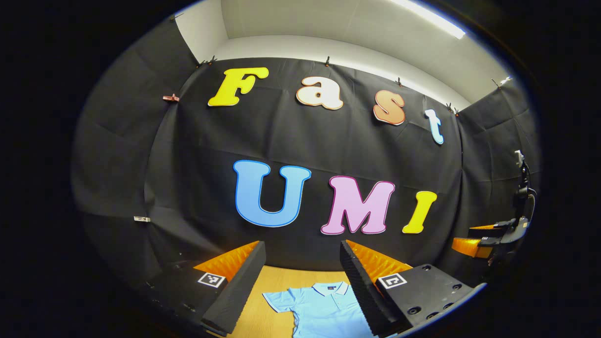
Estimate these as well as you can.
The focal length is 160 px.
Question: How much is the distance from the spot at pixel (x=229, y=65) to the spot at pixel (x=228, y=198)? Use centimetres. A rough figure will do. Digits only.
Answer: 90

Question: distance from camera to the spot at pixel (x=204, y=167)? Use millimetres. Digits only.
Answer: 652

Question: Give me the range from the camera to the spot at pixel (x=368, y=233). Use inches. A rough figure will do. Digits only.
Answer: 27

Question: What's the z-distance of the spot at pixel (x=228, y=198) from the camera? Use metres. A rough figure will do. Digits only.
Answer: 0.64

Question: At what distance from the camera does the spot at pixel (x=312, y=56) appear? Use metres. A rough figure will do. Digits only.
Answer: 0.83

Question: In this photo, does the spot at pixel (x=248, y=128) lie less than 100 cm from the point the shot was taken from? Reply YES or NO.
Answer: YES

